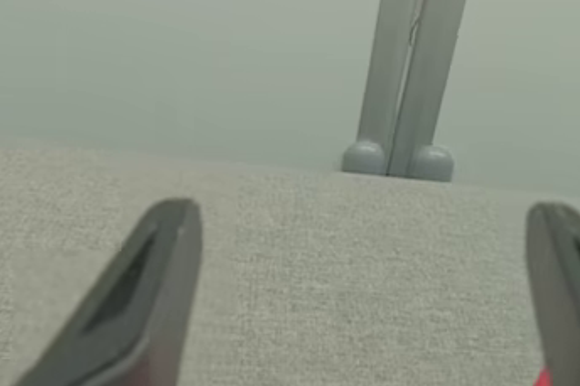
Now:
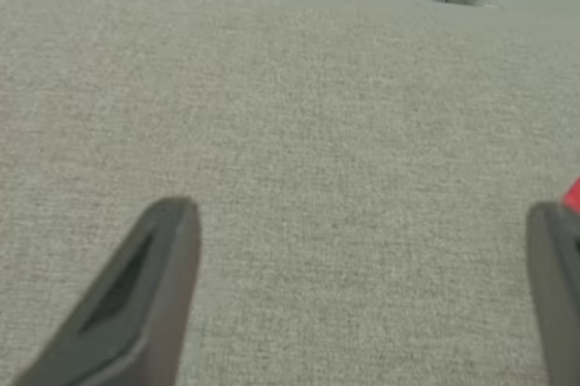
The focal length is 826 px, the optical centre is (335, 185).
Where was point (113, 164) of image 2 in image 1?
out of view
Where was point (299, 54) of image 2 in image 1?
[232, 257]
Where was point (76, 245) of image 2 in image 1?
out of view
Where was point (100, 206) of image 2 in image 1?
out of view
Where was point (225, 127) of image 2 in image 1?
hidden
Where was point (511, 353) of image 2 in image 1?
out of view
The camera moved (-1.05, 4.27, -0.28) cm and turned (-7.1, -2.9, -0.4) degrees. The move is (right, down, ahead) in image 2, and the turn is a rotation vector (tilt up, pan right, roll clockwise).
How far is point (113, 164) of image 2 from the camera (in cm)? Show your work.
Match in image 1: out of view, so can't triangulate
Depth ≈ 27.3 cm
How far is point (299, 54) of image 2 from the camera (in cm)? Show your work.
Match in image 1: (232, 257)
Lens distortion: small
Without the rotation = (232, 257) rotated by (7.1, 2.9, 0.4) degrees = (274, 154)
Parallax in y = 154 − 54 = 100 px
Pixels from centre = 154 − 185 = -31 px
Depth = (focal length × move down − pixels from centre × move ahead) ÷ parallax = (826 × 4.27 − (-31) × (-0.28)) ÷ 100 = (3527.02 − 8.68) ÷ 100 = 3518.34 ÷ 100 = 35.2 cm
